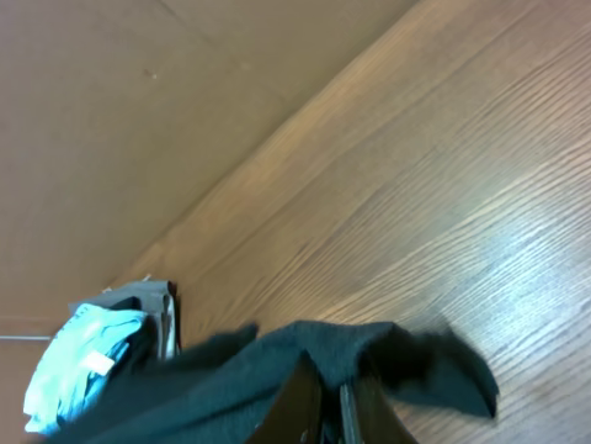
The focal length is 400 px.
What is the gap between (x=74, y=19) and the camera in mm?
552

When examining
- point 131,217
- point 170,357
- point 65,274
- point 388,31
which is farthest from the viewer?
point 65,274

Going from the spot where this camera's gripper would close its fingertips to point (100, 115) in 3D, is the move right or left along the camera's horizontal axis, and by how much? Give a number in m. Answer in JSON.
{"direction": "left", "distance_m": 0.322}

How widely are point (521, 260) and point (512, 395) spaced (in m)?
0.156

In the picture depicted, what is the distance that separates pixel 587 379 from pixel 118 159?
771 mm

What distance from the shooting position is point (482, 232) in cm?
50.2

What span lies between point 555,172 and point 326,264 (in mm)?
348

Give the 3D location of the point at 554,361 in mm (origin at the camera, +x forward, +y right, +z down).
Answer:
(416, 287, 155)

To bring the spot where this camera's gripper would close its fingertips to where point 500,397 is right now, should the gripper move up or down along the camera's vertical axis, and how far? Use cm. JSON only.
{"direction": "down", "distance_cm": 16.8}

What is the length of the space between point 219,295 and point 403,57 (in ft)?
1.771

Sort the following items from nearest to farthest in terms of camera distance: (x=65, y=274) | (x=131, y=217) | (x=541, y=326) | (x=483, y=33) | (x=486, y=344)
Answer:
(x=541, y=326)
(x=486, y=344)
(x=483, y=33)
(x=131, y=217)
(x=65, y=274)

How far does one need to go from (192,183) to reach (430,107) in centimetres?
49.7

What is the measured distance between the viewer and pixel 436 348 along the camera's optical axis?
497mm

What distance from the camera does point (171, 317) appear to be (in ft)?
2.640

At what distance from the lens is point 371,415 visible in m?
0.060

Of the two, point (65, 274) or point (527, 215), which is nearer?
point (527, 215)

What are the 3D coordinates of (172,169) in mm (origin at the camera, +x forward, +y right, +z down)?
(806, -238, -103)

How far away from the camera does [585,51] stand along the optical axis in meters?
0.480

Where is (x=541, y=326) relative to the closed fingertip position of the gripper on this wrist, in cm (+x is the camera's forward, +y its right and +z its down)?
(33.9, 27.4, 8.5)

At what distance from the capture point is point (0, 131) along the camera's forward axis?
63.7cm

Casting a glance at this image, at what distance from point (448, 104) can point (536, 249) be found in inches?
9.92

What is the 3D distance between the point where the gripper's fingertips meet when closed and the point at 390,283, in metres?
0.489

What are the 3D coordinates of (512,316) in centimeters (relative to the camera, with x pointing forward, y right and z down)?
(45.4, 25.9, 11.2)

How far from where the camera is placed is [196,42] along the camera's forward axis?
0.630 metres

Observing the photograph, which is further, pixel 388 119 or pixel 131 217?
pixel 131 217

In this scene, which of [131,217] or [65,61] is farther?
[131,217]

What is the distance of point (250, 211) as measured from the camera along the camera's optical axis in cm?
78.4
